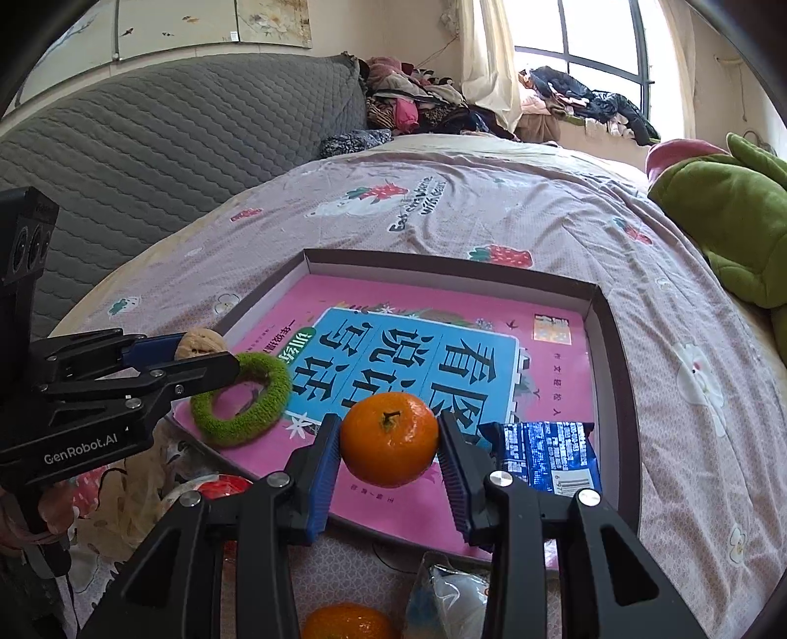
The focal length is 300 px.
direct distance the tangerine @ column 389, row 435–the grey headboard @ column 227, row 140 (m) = 1.021
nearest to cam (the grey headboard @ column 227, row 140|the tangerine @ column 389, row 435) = tangerine
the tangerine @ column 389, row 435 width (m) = 0.036
